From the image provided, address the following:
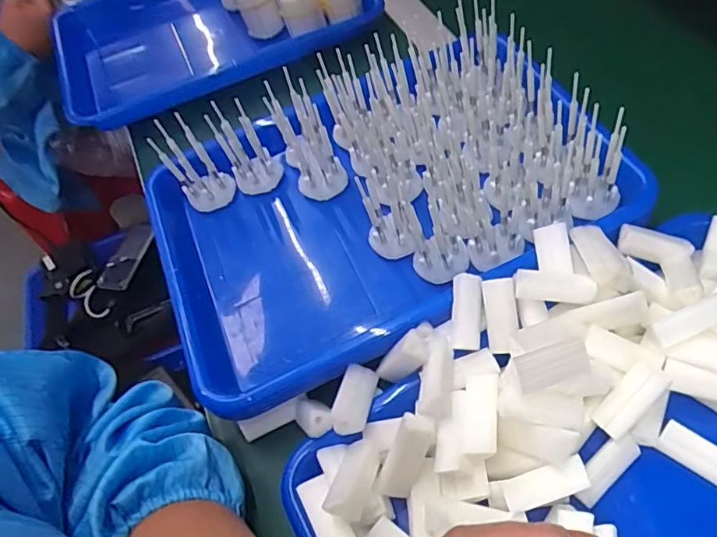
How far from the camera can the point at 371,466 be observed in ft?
0.971

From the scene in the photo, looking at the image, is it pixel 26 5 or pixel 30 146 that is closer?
pixel 26 5

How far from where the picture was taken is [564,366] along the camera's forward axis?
27.1cm

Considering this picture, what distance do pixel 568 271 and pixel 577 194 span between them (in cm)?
8.6

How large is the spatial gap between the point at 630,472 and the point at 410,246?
0.680 feet

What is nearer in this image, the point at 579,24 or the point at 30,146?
the point at 30,146

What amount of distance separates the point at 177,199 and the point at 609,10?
1195 millimetres

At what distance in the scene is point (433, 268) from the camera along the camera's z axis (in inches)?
14.63

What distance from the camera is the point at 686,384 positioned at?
277 millimetres

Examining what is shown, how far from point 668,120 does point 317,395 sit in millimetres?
1383

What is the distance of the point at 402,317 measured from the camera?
1.104 feet

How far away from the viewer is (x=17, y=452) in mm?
281

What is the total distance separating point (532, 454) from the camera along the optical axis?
27.2 centimetres

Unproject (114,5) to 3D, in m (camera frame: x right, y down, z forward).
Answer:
(-0.273, -0.299, 0.713)

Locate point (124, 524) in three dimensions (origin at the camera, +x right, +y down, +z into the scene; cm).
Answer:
(-11.4, 12.9, 27.8)

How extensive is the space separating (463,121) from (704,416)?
0.292m

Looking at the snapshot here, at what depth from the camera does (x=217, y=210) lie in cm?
46.9

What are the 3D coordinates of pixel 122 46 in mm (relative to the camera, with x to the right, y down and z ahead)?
(-259, -247, 692)

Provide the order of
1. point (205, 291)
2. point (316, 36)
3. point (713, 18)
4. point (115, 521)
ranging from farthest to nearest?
point (713, 18) > point (316, 36) > point (205, 291) > point (115, 521)

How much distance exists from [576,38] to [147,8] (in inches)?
40.43

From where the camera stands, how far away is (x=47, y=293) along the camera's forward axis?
92.2 centimetres

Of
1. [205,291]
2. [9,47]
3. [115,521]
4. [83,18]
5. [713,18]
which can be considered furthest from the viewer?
[713,18]

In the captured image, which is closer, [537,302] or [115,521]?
[115,521]
